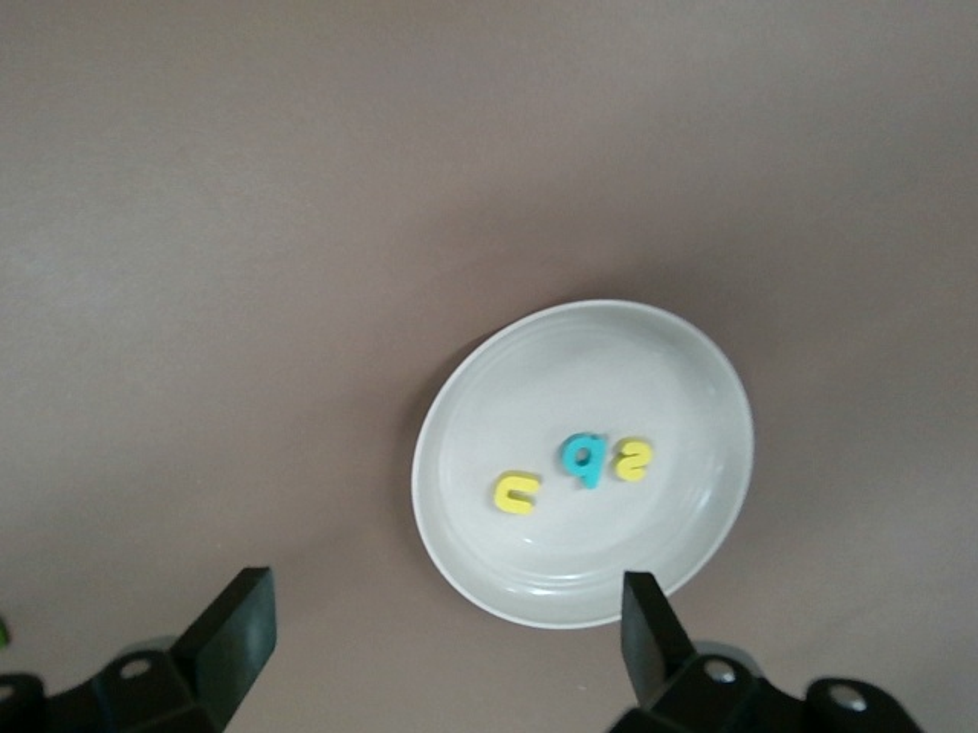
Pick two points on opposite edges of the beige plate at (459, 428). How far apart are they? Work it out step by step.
Actual span ~ 19.9 cm
Edge pixels: (422, 541), (742, 385)
Span in the image = sqrt((742 - 422)**2 + (541 - 385)**2) = 356 px
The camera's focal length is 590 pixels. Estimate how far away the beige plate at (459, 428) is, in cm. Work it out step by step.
Distance from the camera = focal length * actual span / span in the image = 590 * 19.9 / 356 = 33.0 cm
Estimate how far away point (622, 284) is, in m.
0.333
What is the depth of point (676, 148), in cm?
31.9
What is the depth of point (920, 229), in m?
0.357
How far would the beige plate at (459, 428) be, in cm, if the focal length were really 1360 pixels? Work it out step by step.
Distance from the camera = focal length * actual span / span in the image = 1360 * 19.9 / 356 = 76.0 cm
